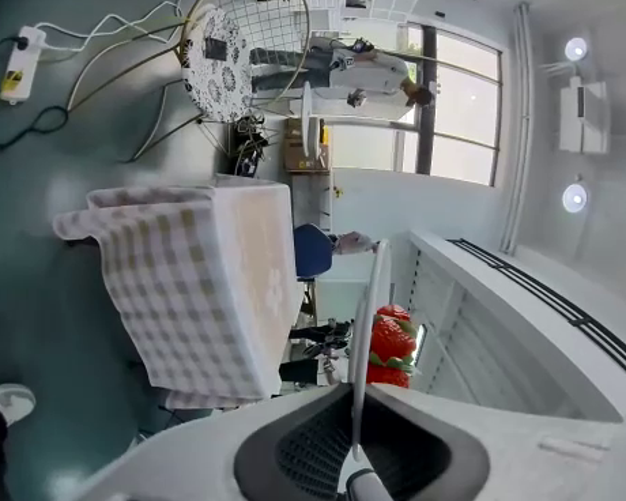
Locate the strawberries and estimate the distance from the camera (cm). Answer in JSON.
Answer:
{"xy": [391, 339], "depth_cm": 11.1}

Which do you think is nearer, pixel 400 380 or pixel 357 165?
pixel 400 380

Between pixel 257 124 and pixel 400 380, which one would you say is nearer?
pixel 400 380

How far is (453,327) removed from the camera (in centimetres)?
244.8

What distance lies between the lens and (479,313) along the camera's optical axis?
1952mm

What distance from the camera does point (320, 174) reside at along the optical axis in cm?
374.0

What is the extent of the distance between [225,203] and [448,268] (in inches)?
108.55

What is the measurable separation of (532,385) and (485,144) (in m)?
4.716

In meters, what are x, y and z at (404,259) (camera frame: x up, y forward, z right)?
(-0.157, 4.203, 2.001)

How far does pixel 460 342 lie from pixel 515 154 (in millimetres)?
4277

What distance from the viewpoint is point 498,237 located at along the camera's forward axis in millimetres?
3668

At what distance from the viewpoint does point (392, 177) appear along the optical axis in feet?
12.223

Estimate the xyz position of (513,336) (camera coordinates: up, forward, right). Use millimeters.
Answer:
(-826, 1341, 2014)

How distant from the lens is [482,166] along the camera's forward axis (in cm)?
352.9

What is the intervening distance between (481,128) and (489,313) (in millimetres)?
4098

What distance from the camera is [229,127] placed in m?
1.589

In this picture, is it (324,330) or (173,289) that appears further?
(324,330)

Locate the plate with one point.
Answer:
(365,327)

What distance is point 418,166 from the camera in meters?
3.752
